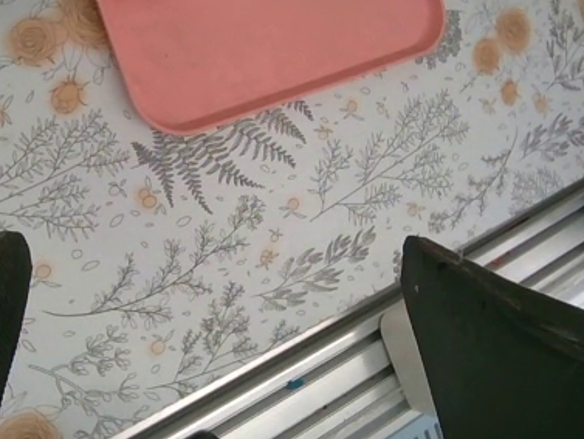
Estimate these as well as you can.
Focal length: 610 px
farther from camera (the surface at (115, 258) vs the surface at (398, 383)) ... The surface at (398, 383).
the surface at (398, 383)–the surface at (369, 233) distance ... 119 mm.
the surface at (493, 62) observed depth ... 532 mm.
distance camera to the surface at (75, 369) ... 366 mm.
